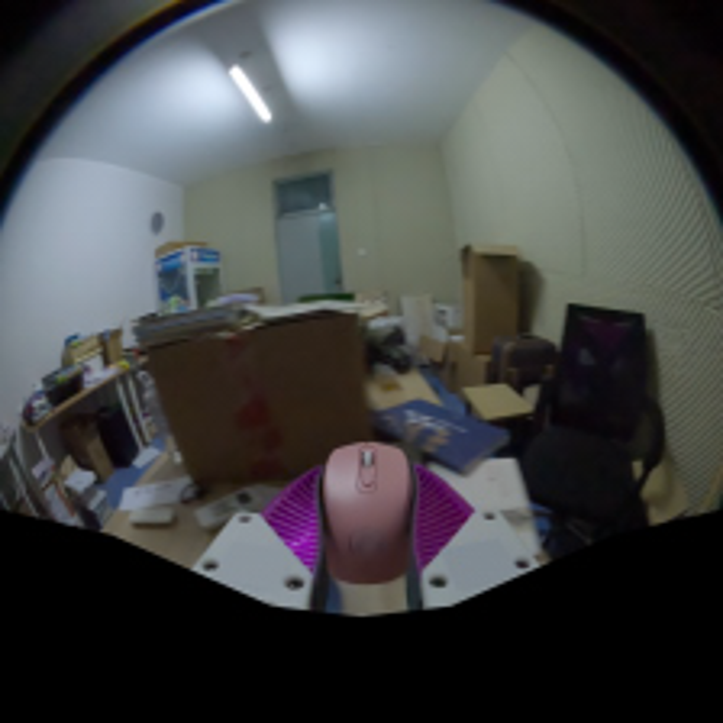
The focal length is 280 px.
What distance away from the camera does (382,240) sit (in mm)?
3534

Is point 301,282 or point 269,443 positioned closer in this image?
point 269,443

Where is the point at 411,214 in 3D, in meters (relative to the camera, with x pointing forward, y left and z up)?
(3.431, -0.671, 1.980)

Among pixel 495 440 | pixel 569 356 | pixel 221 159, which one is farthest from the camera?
pixel 221 159

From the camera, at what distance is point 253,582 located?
59 millimetres

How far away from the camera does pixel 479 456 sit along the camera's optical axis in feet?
1.625

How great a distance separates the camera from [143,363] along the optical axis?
6.627ft

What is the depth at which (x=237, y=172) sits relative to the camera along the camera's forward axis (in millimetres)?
3248

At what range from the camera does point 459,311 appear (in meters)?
3.263

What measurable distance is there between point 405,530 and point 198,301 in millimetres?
3858

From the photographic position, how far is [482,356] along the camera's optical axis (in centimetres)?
198.5

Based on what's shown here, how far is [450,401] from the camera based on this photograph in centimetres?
237.4

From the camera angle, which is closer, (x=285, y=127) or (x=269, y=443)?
(x=269, y=443)

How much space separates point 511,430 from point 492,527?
1623 millimetres

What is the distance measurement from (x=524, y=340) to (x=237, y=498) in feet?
5.841

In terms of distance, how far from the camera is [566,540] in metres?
0.793

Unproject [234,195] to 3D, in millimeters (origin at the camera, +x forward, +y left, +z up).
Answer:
(3351, 1907, 2465)

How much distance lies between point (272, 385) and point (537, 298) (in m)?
2.025

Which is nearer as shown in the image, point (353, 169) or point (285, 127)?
point (285, 127)

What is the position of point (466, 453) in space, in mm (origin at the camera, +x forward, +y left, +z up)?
(507, -205, -182)

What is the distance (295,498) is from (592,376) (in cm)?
124.7

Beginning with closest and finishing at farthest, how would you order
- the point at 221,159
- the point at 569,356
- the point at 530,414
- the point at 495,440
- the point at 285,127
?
the point at 495,440 → the point at 569,356 → the point at 530,414 → the point at 285,127 → the point at 221,159

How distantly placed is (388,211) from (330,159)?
3.834 ft
